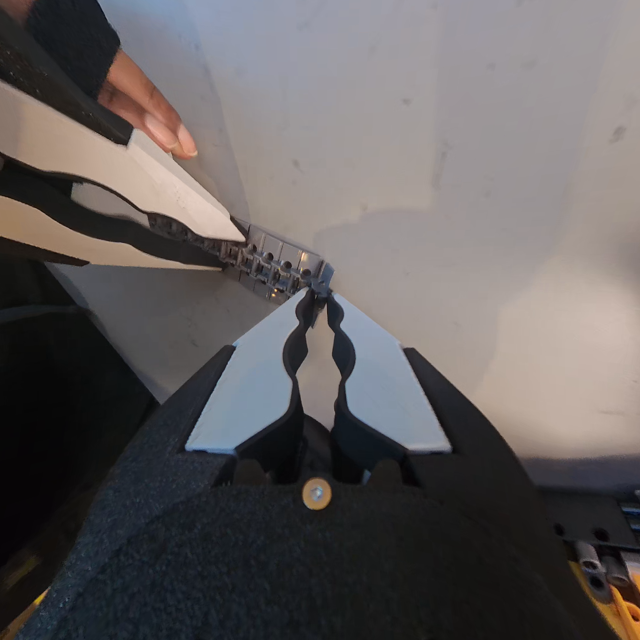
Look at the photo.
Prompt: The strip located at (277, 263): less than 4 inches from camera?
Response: No.

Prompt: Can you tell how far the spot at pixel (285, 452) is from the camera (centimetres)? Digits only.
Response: 7.5

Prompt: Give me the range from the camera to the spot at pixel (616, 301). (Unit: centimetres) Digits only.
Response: 11.2

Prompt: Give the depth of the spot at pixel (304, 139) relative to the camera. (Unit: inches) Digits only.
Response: 5.0

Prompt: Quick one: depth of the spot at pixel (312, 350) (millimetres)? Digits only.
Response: 179

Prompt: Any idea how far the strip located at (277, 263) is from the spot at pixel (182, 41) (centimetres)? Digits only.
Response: 11.0

